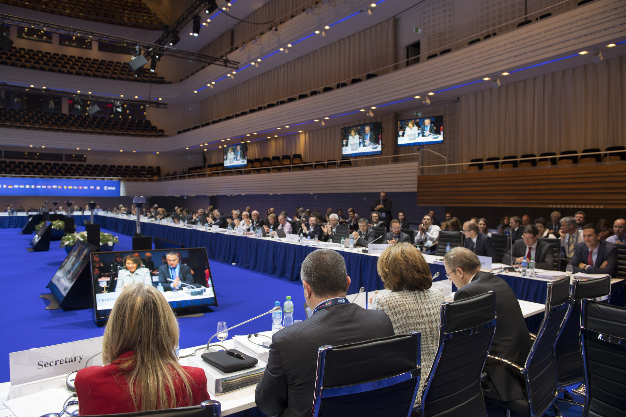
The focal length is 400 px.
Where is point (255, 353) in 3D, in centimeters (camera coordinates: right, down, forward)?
(-27, 69, 189)

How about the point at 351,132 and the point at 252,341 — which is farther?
the point at 351,132

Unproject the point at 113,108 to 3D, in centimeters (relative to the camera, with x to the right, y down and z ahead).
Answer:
(-1130, -566, 2258)

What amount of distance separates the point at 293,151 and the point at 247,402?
15.5 metres

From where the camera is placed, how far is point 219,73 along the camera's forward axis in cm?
1764

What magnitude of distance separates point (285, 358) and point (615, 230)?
5846 mm

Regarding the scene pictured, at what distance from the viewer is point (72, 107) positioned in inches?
846

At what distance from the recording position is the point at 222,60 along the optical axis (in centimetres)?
1664

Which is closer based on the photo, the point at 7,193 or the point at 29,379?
the point at 29,379

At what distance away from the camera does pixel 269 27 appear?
15.0 meters

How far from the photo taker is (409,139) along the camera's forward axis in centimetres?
1140

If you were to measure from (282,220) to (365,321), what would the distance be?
7.30 metres

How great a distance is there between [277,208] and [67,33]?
971 cm

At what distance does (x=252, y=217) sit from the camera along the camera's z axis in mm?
9602

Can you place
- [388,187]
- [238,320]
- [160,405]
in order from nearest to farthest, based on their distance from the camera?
1. [160,405]
2. [238,320]
3. [388,187]

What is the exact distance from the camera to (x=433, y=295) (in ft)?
6.32

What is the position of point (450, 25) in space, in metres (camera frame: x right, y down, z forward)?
(3.78, -5.05, 10.99)

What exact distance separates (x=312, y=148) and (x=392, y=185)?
553 centimetres

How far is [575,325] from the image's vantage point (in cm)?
242

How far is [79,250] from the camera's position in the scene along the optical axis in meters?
4.91

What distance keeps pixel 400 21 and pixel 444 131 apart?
3771 millimetres

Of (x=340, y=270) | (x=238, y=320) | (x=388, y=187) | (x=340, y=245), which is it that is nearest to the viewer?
(x=340, y=270)

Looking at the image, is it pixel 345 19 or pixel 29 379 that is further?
pixel 345 19
